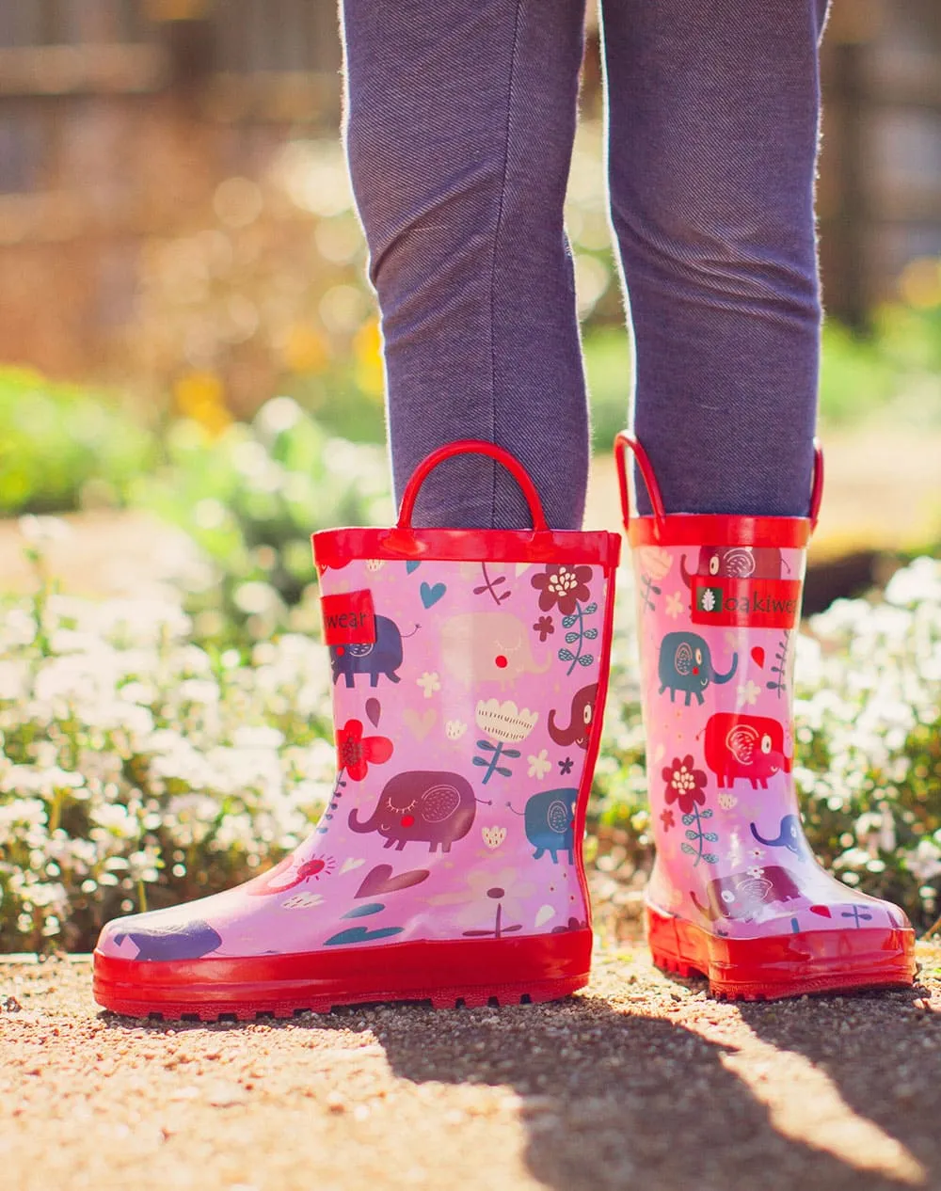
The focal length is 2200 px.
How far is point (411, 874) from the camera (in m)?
0.840
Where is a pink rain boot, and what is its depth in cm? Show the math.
Location: (418, 788)
Opposite edges: (285, 1012), (570, 536)
Size in pixels = sqrt((570 - 285)**2 + (1012 - 536)**2) = 555 px
Actual size ~ 21.4 cm
Distance from the camera = focal length * actual size / size in pixels = 2200 * 21.4 / 555 = 84.8 cm
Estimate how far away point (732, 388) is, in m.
0.877
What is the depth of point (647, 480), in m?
0.893
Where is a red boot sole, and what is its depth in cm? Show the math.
Location: (348, 976)
Opposite edges: (94, 991), (587, 966)
Size in pixels = sqrt((587 - 94)**2 + (991 - 966)**2) = 494 px
Actual size ~ 18.6 cm
Distance from the camera = focal length * actual size / size in pixels = 2200 * 18.6 / 494 = 82.8 cm
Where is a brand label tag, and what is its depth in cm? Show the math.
Location: (746, 601)
Opposite edges: (693, 599), (800, 604)
Size in pixels = sqrt((800 - 693)**2 + (604 - 599)**2) = 107 px
Actual size ~ 4.3 cm
Distance from the camera = focal length * actual size / size in pixels = 2200 * 4.3 / 107 = 88.4 cm
